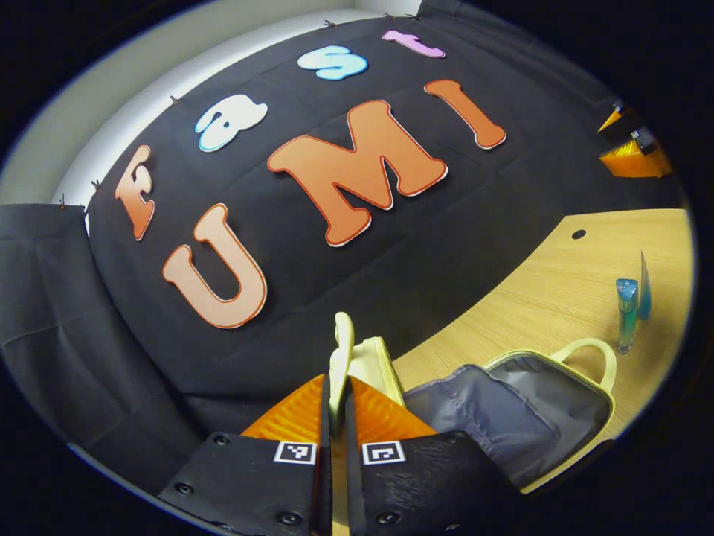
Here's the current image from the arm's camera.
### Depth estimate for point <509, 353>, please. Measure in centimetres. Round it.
35cm

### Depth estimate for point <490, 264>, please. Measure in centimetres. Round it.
67cm

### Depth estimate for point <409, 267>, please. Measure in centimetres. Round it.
63cm

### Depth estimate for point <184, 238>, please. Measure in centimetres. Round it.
55cm

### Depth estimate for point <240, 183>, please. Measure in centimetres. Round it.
54cm

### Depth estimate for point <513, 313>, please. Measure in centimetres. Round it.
52cm

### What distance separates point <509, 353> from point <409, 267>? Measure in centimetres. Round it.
37cm

